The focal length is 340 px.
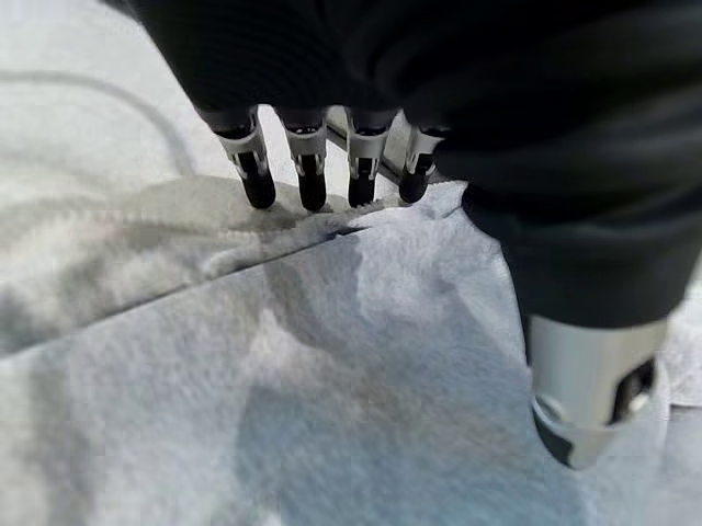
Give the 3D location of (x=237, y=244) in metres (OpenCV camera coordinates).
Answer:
(-0.049, -0.015, 0.139)

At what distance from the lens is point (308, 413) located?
0.397 ft

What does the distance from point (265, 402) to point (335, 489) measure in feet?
0.119

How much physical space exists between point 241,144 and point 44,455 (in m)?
0.114

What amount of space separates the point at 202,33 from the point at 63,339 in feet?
0.362

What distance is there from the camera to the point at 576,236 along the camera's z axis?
55mm

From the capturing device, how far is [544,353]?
0.078 meters

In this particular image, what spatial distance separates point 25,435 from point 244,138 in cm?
11.4

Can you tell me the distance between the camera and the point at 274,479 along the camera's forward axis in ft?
0.360

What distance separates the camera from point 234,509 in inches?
4.04

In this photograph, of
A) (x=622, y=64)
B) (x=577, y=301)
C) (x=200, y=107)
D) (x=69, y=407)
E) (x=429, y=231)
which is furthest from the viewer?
(x=429, y=231)

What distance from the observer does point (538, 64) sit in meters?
0.044

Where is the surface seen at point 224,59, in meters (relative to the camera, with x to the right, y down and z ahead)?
(-0.027, -0.044, 0.068)

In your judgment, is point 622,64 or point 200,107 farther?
point 200,107

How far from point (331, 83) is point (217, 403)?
0.105 metres

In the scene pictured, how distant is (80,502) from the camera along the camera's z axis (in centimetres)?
9.9

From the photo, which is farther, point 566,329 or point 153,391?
point 153,391

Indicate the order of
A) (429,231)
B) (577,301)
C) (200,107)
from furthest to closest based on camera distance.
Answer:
(429,231) → (200,107) → (577,301)

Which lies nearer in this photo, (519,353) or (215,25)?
(215,25)

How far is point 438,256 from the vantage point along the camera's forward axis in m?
0.156

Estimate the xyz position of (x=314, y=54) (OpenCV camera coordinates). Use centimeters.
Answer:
(-0.8, -4.3, 6.6)

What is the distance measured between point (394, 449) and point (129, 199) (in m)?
0.137

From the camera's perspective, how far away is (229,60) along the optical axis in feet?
0.226
